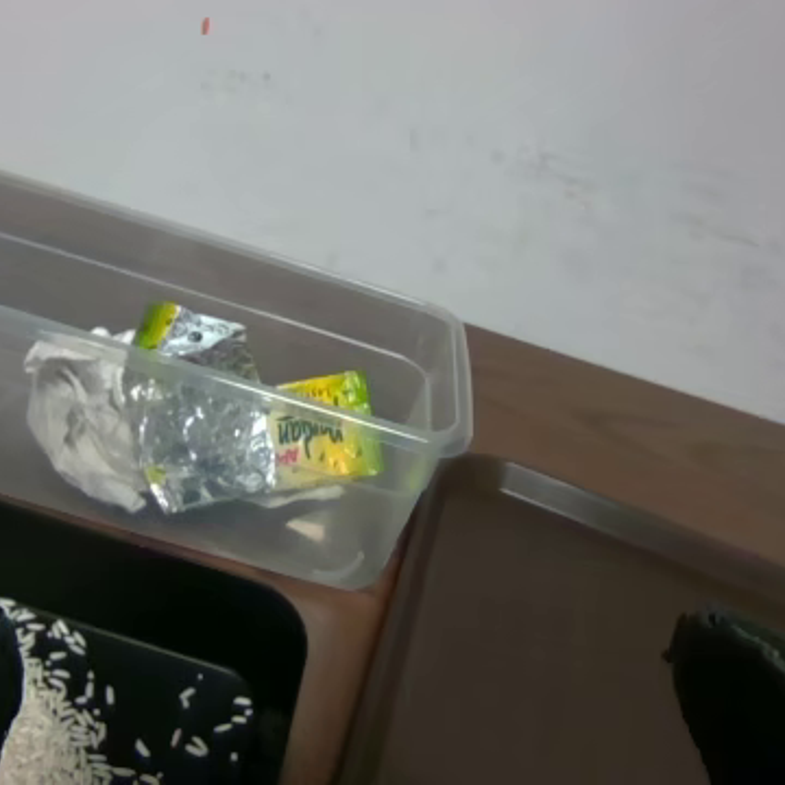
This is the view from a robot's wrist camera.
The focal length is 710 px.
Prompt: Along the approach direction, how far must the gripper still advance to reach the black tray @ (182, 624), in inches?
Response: Approximately 5.3 inches.

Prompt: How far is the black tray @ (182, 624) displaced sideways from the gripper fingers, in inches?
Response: 2.5 inches to the left.

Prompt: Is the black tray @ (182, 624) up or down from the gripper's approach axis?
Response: Down.

